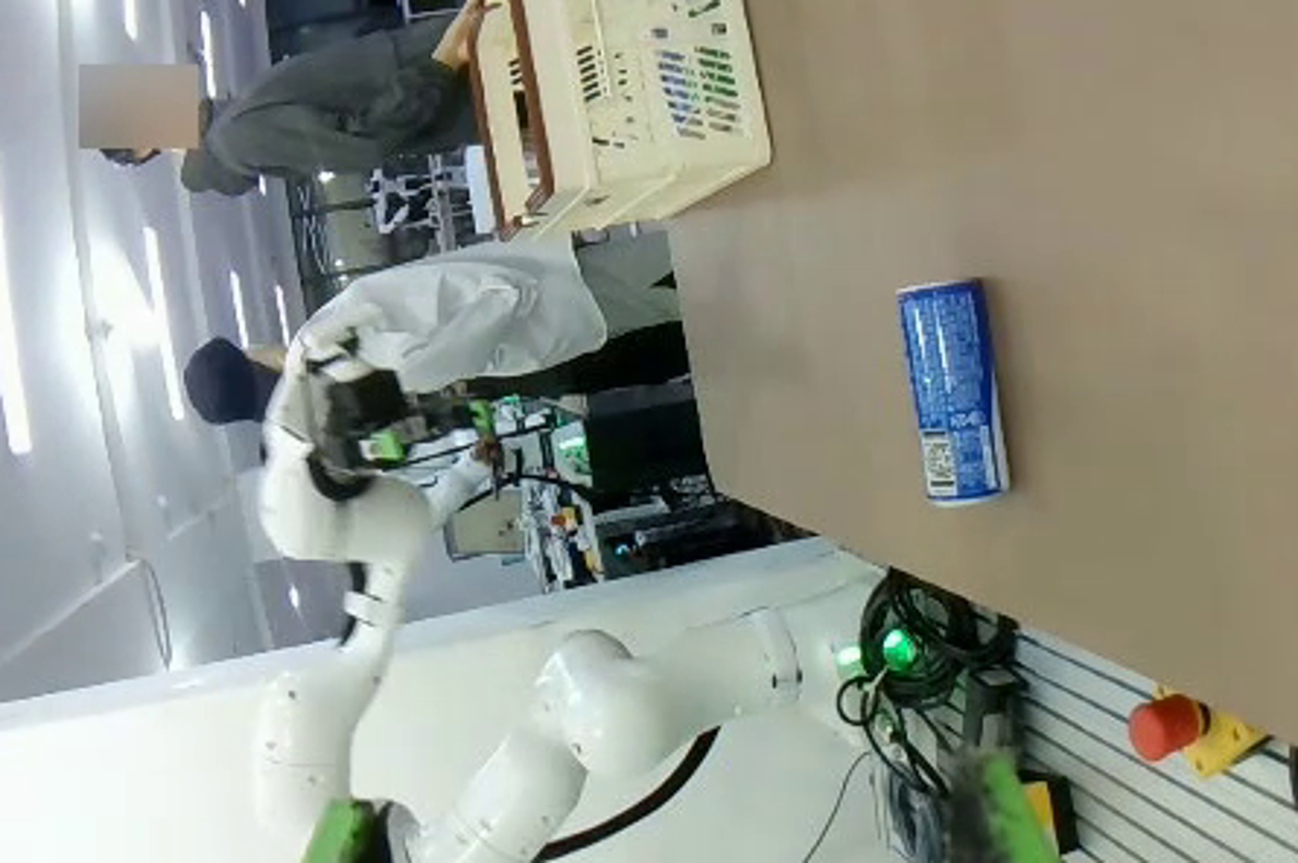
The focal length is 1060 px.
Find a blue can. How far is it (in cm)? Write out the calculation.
Pixel: (949, 389)
Edge pixels: (940, 283), (967, 503)
Apparent size = √((967 − 940)² + (503 − 283)²) = 222 px
Actual size ≈ 13.3 cm
Depth = focal length × actual size / apparent size = 1060 × 13.3 / 222 = 63.5 cm
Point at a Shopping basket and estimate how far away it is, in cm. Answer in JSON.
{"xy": [631, 53], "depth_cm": 84.7}
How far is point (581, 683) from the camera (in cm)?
105.4
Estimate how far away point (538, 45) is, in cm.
82.2
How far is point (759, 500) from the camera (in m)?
1.15
